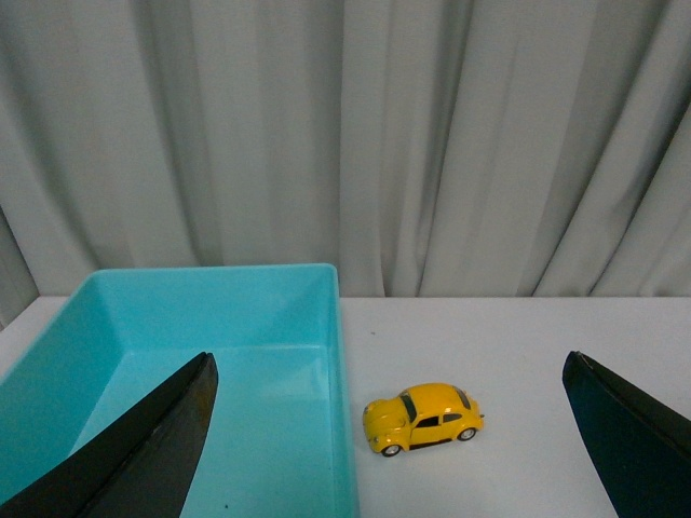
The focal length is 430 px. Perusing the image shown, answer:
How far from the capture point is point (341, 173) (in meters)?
0.46

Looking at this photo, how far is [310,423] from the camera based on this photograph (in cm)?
39.5

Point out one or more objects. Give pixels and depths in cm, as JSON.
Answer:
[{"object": "toy", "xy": [422, 418], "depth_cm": 36.0}]

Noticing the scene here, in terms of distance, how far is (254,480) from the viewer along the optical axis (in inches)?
13.58

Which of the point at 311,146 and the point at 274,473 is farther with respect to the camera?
the point at 311,146

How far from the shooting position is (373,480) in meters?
0.35

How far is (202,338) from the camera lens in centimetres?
46.7

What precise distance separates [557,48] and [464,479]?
39.1cm

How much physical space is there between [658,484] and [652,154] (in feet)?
1.68

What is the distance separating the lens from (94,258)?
53.9 cm

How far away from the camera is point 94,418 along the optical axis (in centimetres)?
39.3

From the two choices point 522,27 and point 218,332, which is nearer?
point 522,27

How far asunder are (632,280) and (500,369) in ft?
0.83

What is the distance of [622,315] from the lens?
55.2 cm

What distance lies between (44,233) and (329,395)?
38.2 centimetres

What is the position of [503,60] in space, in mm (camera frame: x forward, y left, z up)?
(396, -147, 189)

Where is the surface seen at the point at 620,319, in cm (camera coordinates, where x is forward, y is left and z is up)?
(54.3, -35.0, -7.0)

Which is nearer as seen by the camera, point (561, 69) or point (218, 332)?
point (561, 69)
